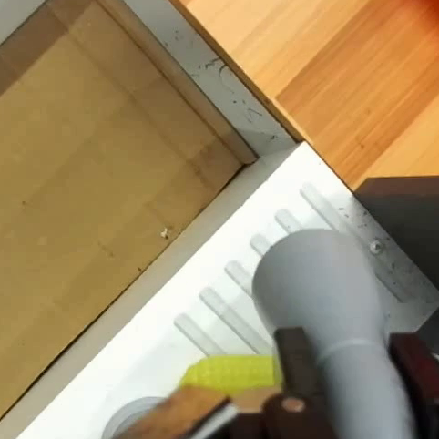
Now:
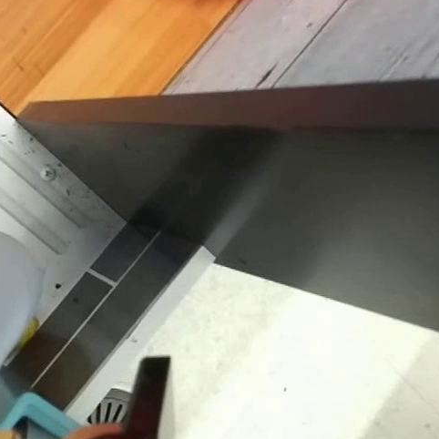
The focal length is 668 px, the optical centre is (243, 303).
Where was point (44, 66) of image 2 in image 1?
[382, 144]
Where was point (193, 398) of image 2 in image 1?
out of view
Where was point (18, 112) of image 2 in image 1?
[356, 187]
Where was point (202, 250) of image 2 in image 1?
out of view
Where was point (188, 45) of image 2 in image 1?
out of view
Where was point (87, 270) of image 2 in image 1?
hidden
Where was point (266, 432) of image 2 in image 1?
out of view
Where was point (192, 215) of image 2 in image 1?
out of view
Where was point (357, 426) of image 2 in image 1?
out of view
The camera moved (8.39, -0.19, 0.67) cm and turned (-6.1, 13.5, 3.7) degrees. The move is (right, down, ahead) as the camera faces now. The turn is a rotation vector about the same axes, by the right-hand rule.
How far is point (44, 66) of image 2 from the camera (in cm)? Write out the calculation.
In image 1: (382, 144)
Lens distortion: small
Without the rotation = (382, 144) rotated by (6.1, -13.5, -3.7) degrees = (212, 66)
Shift in x = 212 - 44 = 168 px
Pixels from centre = 212 - 243 = -31 px
Depth = (focal length × move right - pixels from centre × move ahead) / shift = (668 × 8.39 - (-31) × 0.67) / 168 = (5604.52 - (-20.77)) / 168 = 5625.29 / 168 = 33.5 cm
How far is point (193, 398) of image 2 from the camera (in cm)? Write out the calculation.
In image 1: out of view, so can't triangulate
Depth by eye ≈ 104.2 cm
